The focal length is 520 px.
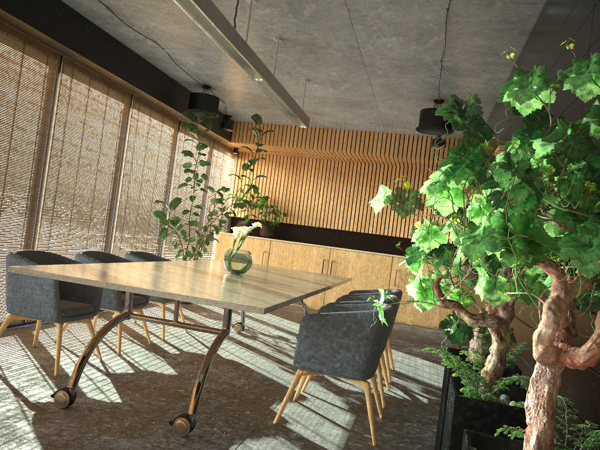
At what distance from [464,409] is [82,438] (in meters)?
2.39

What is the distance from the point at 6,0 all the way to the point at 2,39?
1.45 ft

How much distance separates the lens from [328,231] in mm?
11092

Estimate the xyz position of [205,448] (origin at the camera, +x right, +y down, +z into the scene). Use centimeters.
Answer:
(-58, 138, 322)

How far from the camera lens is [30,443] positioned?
2978mm

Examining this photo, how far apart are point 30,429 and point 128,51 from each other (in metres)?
4.93

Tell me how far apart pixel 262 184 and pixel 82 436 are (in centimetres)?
847

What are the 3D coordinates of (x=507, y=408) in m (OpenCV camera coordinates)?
(0.72, 0.63, 1.80)

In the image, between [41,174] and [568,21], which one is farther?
[41,174]

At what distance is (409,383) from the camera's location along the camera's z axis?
5450 mm

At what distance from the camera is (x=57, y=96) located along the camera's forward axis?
5.88 meters

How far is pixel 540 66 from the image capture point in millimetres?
1207

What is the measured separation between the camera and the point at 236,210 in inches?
448

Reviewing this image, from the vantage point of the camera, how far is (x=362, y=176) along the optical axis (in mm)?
10789

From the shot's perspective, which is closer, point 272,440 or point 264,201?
point 272,440

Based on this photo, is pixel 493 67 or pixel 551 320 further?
pixel 493 67

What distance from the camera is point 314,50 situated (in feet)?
19.3

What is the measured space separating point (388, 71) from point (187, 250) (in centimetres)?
508

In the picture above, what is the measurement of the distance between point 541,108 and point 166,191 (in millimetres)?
7672

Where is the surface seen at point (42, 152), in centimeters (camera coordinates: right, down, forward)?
(-284, -80, 573)

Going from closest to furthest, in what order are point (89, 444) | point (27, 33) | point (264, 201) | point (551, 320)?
point (551, 320) < point (89, 444) < point (27, 33) < point (264, 201)

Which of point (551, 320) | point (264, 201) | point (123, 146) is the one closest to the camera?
point (551, 320)

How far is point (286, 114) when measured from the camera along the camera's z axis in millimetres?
6540
